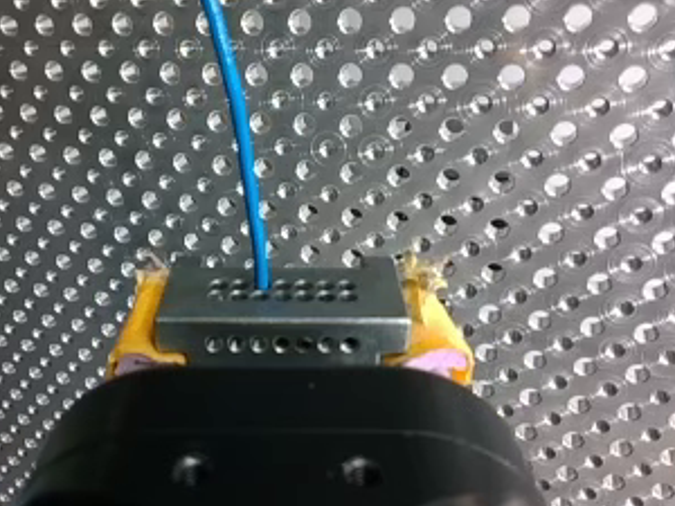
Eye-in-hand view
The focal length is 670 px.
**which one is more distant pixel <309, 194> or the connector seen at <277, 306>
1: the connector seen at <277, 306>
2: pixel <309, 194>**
2: pixel <309, 194>

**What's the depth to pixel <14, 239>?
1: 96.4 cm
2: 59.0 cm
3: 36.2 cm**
3: 36.2 cm

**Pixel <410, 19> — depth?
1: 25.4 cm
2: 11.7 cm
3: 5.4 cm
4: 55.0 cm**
1: 25.4 cm

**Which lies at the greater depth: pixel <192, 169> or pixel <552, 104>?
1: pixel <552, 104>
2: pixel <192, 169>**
2: pixel <192, 169>

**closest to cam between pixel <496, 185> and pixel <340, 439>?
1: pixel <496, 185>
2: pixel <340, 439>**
2: pixel <340, 439>

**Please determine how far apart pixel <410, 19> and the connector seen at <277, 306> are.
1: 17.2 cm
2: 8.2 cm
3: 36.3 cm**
1: 17.2 cm

